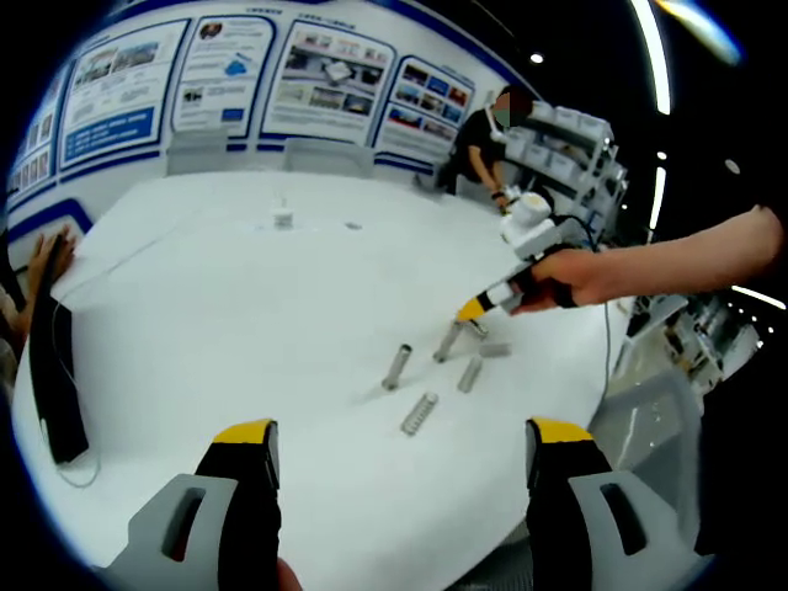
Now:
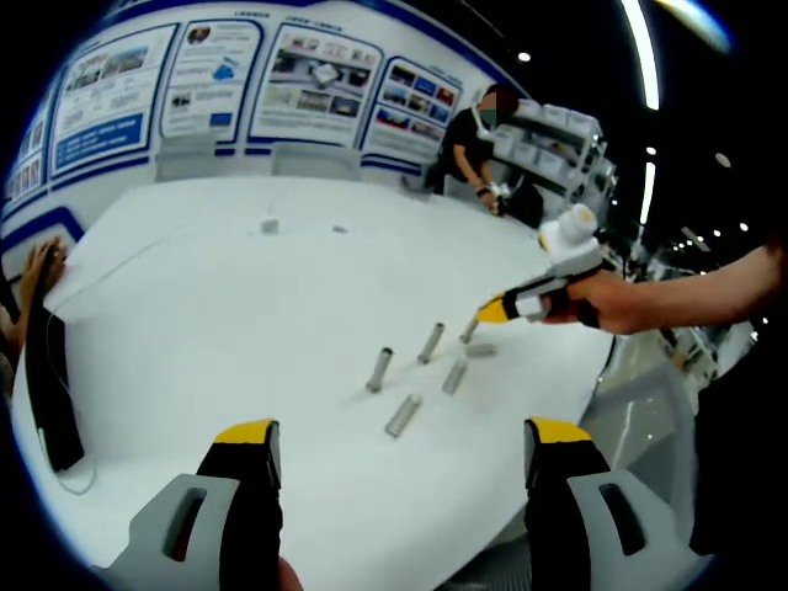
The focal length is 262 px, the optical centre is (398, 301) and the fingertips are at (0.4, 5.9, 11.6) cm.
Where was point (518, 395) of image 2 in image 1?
[532, 395]
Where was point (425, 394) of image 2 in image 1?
[440, 392]
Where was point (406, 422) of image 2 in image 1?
[422, 420]
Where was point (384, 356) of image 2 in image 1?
[403, 353]
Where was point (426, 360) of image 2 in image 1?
[442, 358]
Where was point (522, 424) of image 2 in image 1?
[524, 423]
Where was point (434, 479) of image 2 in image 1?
[447, 478]
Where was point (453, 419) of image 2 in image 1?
[468, 417]
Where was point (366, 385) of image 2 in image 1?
[382, 383]
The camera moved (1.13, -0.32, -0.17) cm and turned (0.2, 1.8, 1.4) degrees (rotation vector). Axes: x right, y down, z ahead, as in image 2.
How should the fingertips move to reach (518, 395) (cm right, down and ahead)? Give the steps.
In image 1: (532, 395)
Lens distortion: too large to triangulate
Depth by eye ≈ 31.3 cm
Right of the camera ≈ 16.4 cm
Down from the camera ≈ 12.8 cm
Offset = (right, down, depth) - fingertips = (16.4, 12.8, 31.3) - (0.4, 5.9, 11.6) = (16.0, 6.9, 19.7) cm
If I closed now, would that point be between the fingertips? no
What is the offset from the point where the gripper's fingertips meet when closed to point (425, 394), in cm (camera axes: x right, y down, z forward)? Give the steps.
In image 1: (440, 392)
Lens distortion: too large to triangulate
Depth by eye ≈ 28.0 cm
Right of the camera ≈ 3.0 cm
Down from the camera ≈ 10.4 cm
Offset = (right, down, depth) - fingertips = (3.0, 10.4, 28.0) - (0.4, 5.9, 11.6) = (2.6, 4.5, 16.4) cm
If I closed now, would that point be between the fingertips? no
